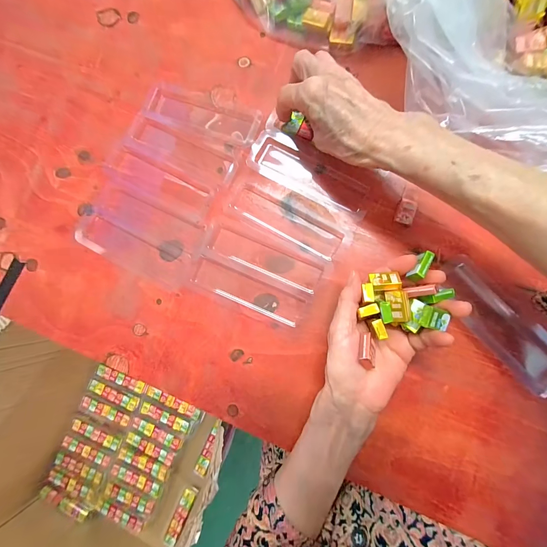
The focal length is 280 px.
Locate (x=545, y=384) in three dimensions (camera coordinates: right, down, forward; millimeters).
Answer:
(245, 100, 250)

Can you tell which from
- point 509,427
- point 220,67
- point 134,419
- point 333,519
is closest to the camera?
point 509,427

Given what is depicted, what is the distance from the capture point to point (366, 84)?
0.984 ft

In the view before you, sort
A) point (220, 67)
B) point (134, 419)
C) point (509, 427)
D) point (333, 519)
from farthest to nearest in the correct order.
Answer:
point (134, 419) → point (220, 67) → point (333, 519) → point (509, 427)

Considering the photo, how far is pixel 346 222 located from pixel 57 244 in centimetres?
33.7

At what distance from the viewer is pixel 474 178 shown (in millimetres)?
188

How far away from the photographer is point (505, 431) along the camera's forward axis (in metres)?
0.257

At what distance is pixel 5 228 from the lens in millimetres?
345

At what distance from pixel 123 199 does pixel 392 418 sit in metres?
0.374

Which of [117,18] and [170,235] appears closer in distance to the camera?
[170,235]

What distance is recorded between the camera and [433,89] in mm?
253

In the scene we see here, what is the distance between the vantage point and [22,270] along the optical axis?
0.332m

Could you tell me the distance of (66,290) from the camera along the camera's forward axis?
1.071 ft

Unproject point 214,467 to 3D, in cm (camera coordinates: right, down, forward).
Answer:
(-7.3, 24.1, 34.6)

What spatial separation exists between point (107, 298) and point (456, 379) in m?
0.376

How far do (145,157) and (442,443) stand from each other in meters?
0.432

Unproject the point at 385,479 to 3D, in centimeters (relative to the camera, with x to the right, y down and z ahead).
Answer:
(10.5, 19.4, 26.2)

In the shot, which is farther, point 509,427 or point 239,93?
point 239,93

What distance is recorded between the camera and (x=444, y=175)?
19.5cm

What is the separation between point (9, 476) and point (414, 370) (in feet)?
2.608

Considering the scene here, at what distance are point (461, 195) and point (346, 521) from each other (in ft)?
1.048

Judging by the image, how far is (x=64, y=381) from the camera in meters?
0.609

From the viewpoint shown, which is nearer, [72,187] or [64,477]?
[72,187]
